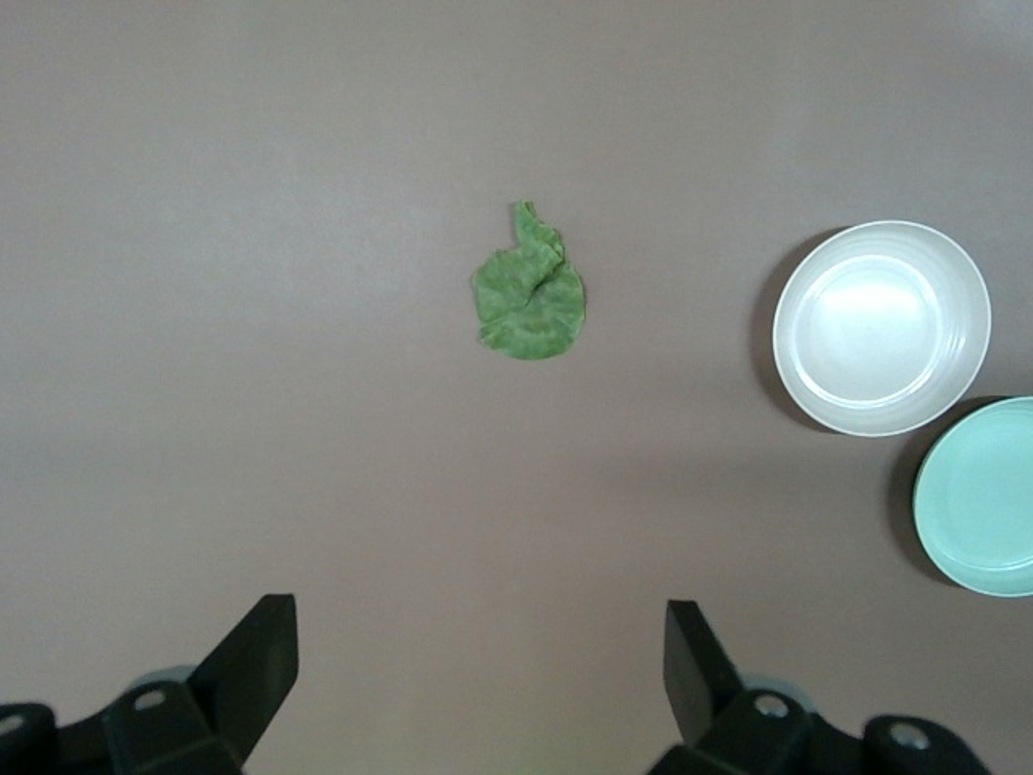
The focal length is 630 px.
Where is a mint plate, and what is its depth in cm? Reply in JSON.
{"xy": [983, 499], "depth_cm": 60.7}
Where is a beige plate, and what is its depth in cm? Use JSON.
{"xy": [880, 328], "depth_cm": 58.2}
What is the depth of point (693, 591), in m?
0.632
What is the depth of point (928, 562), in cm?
62.3
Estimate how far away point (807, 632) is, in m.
0.636
